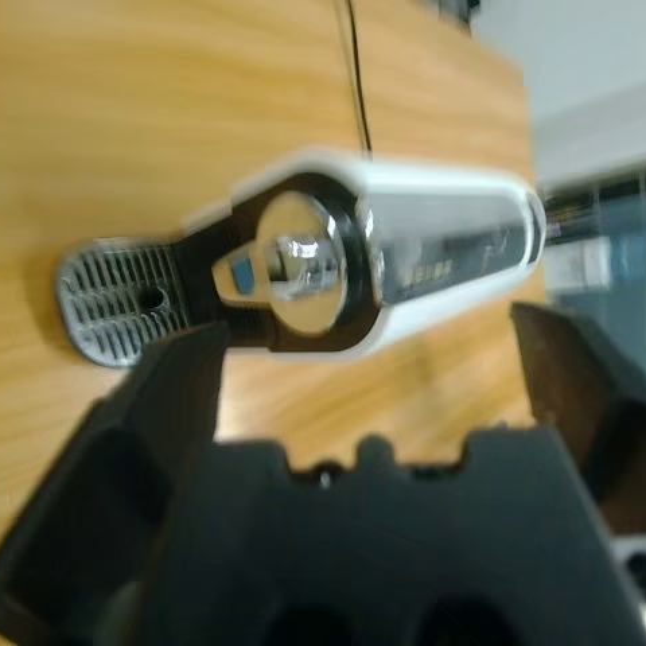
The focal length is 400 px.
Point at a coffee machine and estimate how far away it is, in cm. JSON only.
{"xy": [334, 255], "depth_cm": 17.3}
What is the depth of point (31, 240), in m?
0.246
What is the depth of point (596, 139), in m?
2.106
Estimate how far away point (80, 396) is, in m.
0.266
